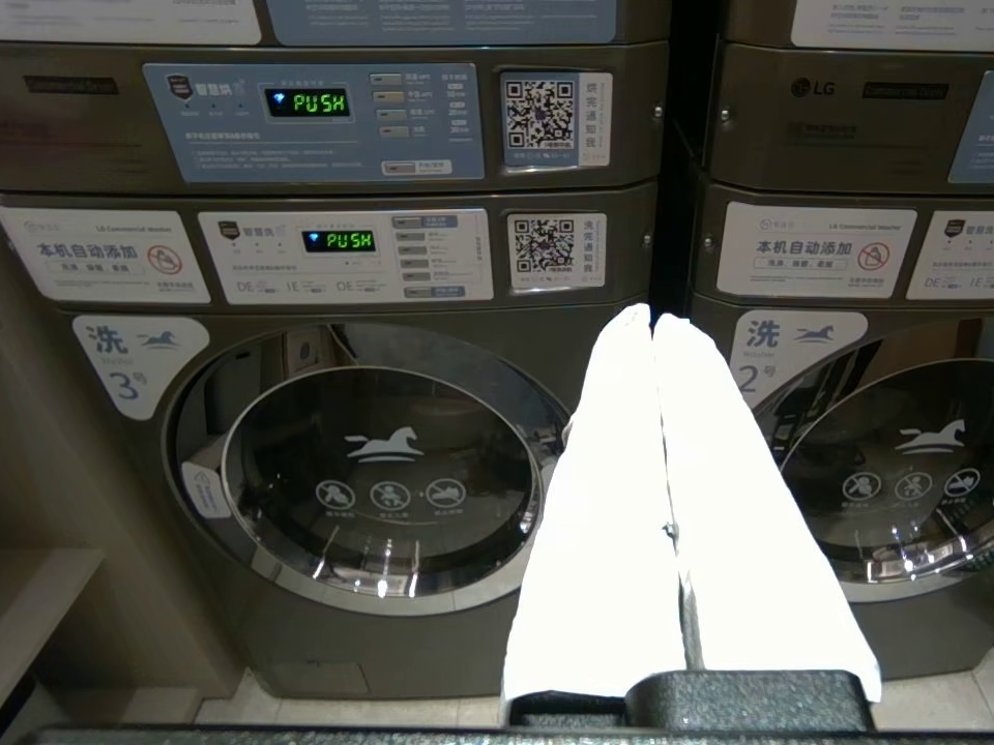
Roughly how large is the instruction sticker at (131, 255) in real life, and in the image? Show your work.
Real span ≈ 18.3 cm
Edge pixels: (17, 252), (195, 258)
Span in pixels = √((195 - 17)² + (258 - 252)²) = 178 px
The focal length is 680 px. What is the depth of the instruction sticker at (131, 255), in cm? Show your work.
Distance = focal length · real span / span in pixels = 680 · 18.3 / 178 = 69.9 cm
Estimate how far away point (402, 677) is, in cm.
122.3
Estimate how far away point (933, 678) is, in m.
1.319
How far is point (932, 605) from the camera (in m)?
1.140
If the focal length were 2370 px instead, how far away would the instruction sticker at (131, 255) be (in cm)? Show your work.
Distance = focal length · real span / span in pixels = 2370 · 18.3 / 178 = 243.7 cm
